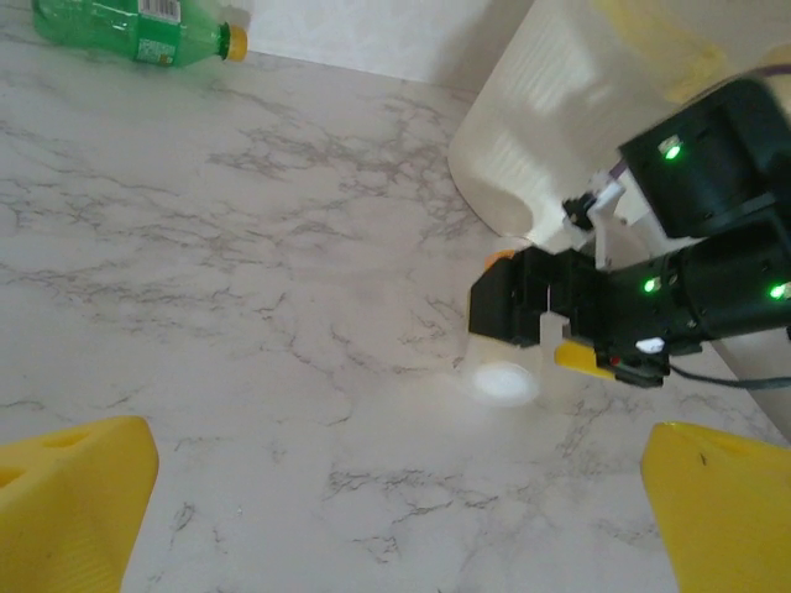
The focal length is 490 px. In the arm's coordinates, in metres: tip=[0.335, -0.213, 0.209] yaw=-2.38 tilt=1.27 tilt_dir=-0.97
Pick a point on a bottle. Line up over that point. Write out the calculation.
Bottle: at (155, 31)
Spot straight below the gripper: below the picture
Offset right in the picture: about -0.150 m
Offset up in the picture: about 0.374 m
Picture right, in the arm's axes = (cos(yaw), sin(yaw)) = (cos(-2.38), sin(-2.38)) = (-0.724, -0.690)
Picture up, in the arm's axes = (-sin(yaw), cos(yaw)) = (0.690, -0.724)
Move = offset right * picture right + offset up * picture up = -0.150 * (-0.724, -0.690) + 0.374 * (0.690, -0.724) = (0.367, -0.167) m
Target = tip + move = (0.335, -0.213) + (0.367, -0.167) = (0.702, -0.380) m
Length of the move = sqrt(0.367^2 + (-0.167)^2) = 0.403 m
Lined up before the move (within 0.02 m)? 0.403 >= 0.02, so no
